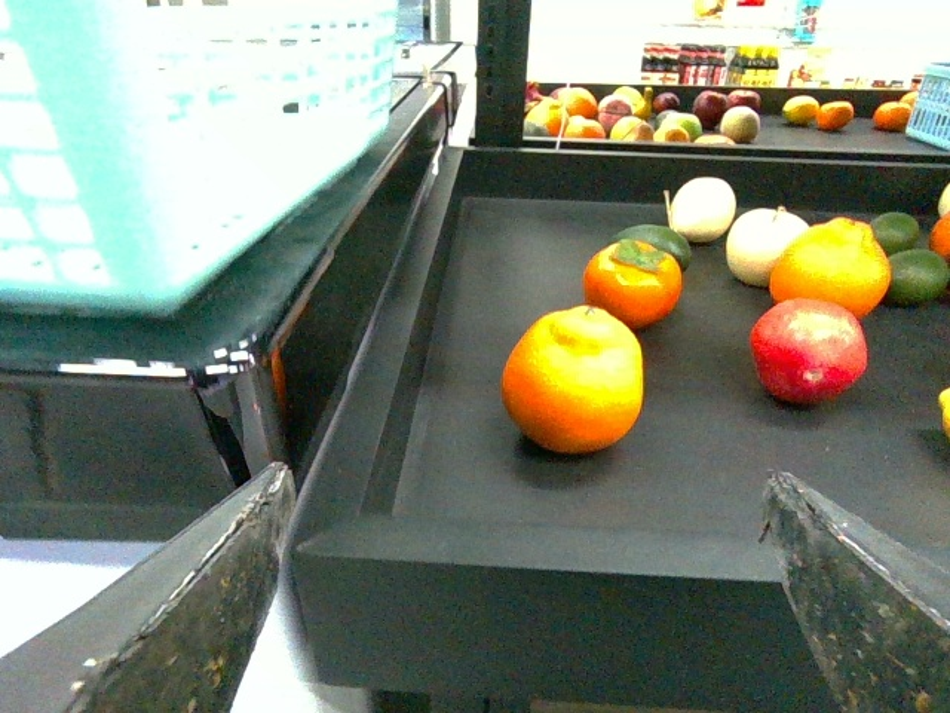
Q: Need the left-right offset of the orange wrt the fingertips. I need it in inches.
A: Right: 1.9 inches
Q: If the hand keeps moving straight where it points, how far until the fingertips are level with the orange, in inches?
A: About 8.6 inches
